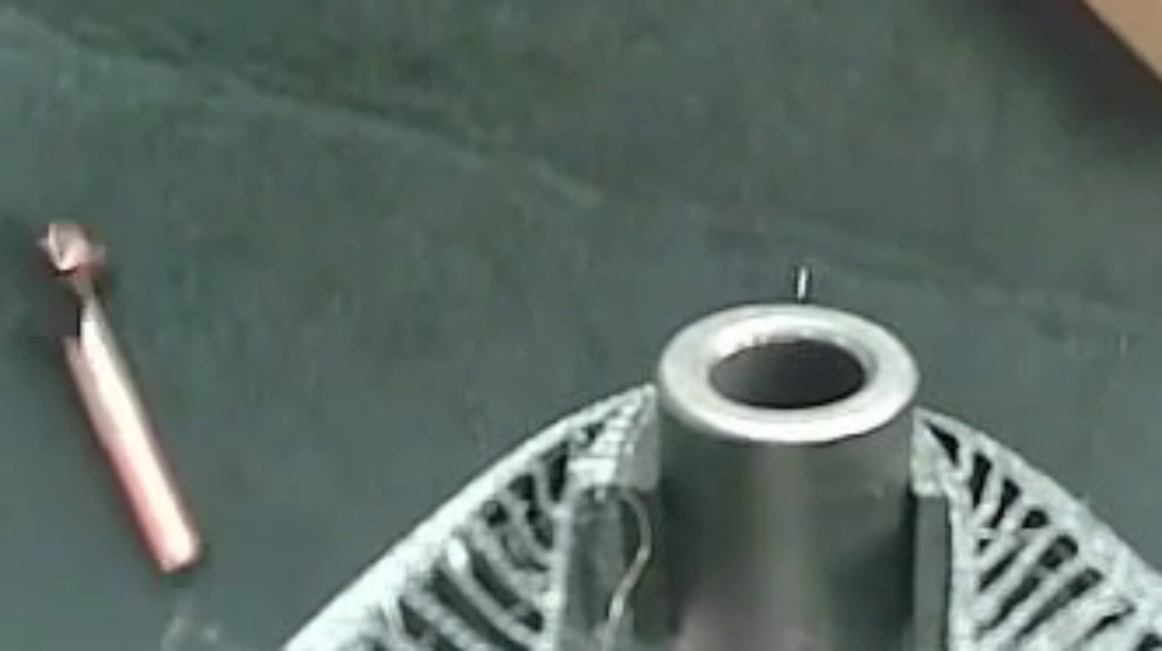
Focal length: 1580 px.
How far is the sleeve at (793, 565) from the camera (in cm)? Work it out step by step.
True size ≈ 2.0 cm
Opposite edges: (656, 565), (915, 565)
Apparent size = 915 - 656 = 259 px
Depth = focal length * true size / apparent size = 1580 * 2.0 / 259 = 12.2 cm
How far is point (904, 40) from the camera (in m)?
0.377
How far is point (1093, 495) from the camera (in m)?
0.345
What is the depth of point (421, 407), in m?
0.352
